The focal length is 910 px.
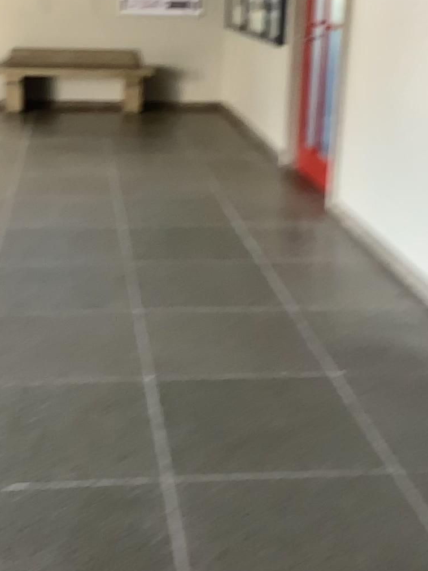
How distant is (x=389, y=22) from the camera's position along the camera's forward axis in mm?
4577

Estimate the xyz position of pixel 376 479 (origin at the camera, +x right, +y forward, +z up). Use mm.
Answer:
(479, 2771, -570)

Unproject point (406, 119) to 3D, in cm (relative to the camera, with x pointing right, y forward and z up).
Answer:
(93, 440, 80)

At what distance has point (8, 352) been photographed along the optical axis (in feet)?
11.6

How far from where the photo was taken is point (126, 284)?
4334 mm

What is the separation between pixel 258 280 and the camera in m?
4.45

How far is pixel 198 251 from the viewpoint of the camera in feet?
16.0

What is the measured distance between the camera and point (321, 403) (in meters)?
3.22

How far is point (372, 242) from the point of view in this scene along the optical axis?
16.2 feet

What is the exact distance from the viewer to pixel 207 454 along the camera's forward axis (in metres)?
2.86

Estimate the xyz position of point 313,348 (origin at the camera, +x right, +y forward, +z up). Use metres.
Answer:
(0.39, 3.68, -0.25)

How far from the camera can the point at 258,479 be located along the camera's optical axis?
2.74 metres
